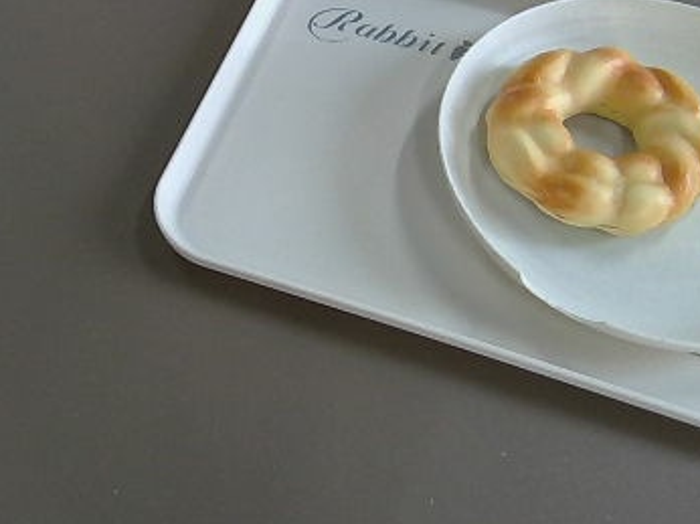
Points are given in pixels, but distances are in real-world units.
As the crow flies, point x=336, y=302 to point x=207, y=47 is 0.171 m.
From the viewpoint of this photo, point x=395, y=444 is 0.384 m away.
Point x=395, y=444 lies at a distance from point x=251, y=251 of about 0.106 m.
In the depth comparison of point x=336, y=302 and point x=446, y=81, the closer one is point x=336, y=302.
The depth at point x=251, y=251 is 0.423 m.
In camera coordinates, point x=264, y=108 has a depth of 0.468 m.
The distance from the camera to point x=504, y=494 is 0.378 m.
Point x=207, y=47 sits 0.489 m from the camera.
